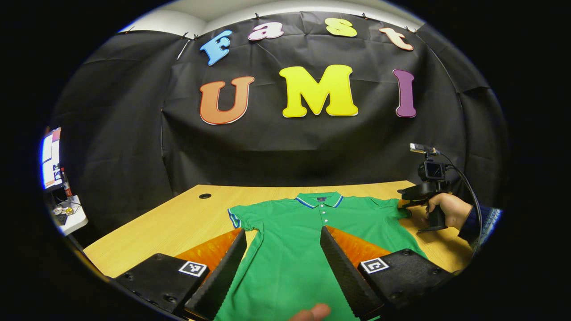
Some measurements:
The table located at x=178, y=219 is at a depth of 12.7 inches.
In this image, the depth of the spot at x=392, y=157 is roughly 21.7 inches.
The distance from the camera to the spot at x=312, y=129 comes out to 22.6 inches.
Straight-line distance, the table located at x=178, y=219 to the green shirt located at x=312, y=236: 15.5 inches.
